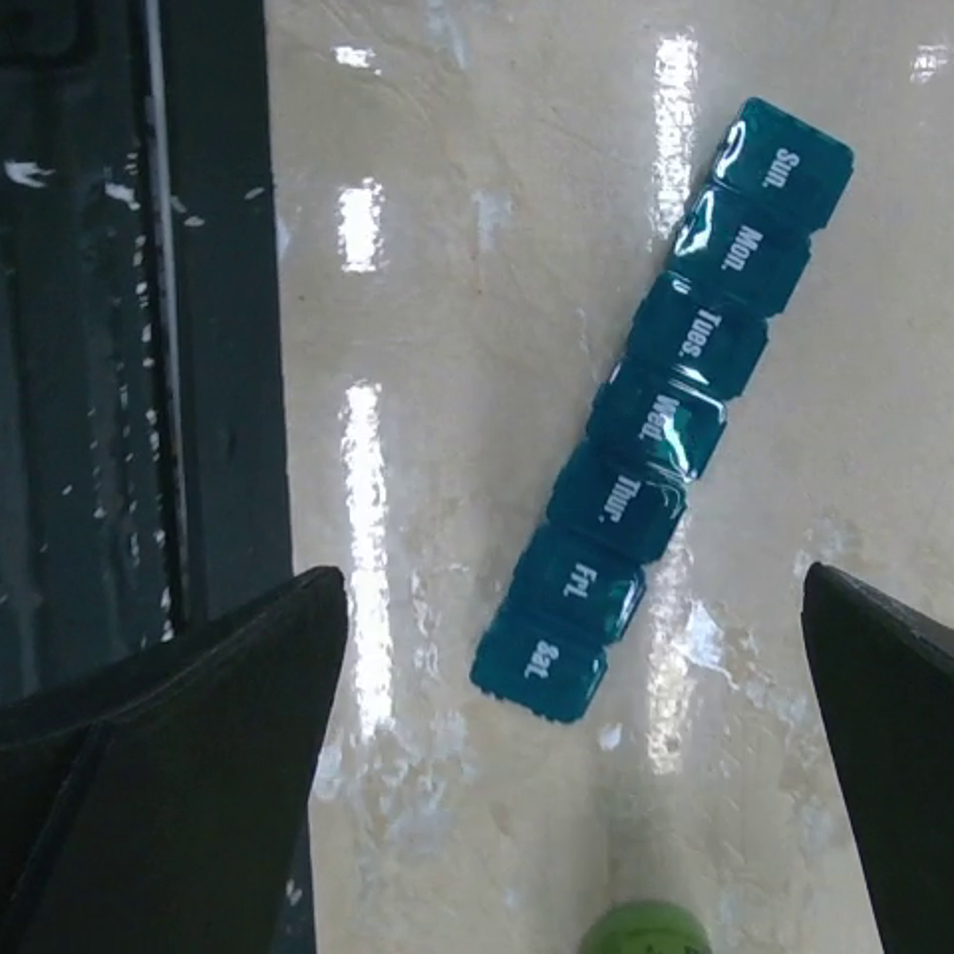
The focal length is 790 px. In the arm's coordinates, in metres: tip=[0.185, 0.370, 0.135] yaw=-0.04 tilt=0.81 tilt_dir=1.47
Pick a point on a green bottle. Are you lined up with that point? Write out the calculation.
Green bottle: pixel (646, 925)
Going straight down, the gripper lands at: (556, 526)
Error right in the image ≈ 0.032 m
Error up in the image ≈ -0.143 m
Image right, in the arm's axes = (cos(yaw), sin(yaw)) = (cos(-0.04), sin(-0.04)) = (0.999, -0.040)
Image up, in the arm's axes = (-sin(yaw), cos(yaw)) = (0.040, 0.999)
Move = error right * image right + error up * image up = 0.032 * (0.999, -0.040) + (-0.143) * (0.040, 0.999) = (0.026, -0.144) m
Goal = tip + move = (0.185, 0.370) + (0.026, -0.144) = (0.211, 0.226) m
Distance to move = sqrt(0.026^2 + (-0.144)^2) = 0.146 m
Lined up (within 0.02 m)? 0.146 >= 0.02, so no
